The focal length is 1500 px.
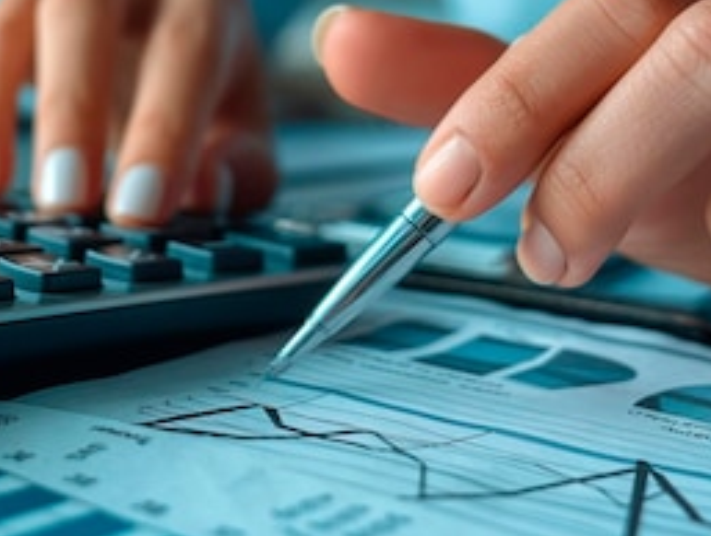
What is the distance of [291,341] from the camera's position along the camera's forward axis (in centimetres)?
35

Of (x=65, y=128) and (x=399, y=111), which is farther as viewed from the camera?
(x=65, y=128)

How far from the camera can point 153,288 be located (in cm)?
36

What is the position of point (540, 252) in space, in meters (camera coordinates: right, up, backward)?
(0.04, 0.00, -0.33)

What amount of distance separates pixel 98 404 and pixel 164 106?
6.5 inches

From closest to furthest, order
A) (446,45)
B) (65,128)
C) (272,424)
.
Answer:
(272,424) → (446,45) → (65,128)

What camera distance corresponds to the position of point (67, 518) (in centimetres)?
24

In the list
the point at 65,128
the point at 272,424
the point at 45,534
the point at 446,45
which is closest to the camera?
the point at 45,534

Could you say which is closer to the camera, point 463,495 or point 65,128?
point 463,495

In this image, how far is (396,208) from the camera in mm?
519

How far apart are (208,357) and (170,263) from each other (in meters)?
0.03

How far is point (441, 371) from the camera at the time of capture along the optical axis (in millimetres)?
353

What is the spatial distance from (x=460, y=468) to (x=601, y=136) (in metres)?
0.08

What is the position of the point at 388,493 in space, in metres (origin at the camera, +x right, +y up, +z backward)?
(0.01, -0.04, -0.26)

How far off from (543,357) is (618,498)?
0.34 feet

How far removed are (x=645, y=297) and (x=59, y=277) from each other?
6.8 inches

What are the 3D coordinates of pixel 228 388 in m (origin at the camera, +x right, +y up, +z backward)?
(-0.03, -0.03, -0.33)

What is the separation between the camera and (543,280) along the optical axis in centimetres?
34

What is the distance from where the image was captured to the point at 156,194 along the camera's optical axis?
418 mm

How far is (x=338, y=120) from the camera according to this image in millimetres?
952

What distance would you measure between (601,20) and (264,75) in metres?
0.28

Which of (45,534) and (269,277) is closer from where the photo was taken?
(45,534)

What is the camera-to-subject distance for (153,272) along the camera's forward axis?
0.36 m
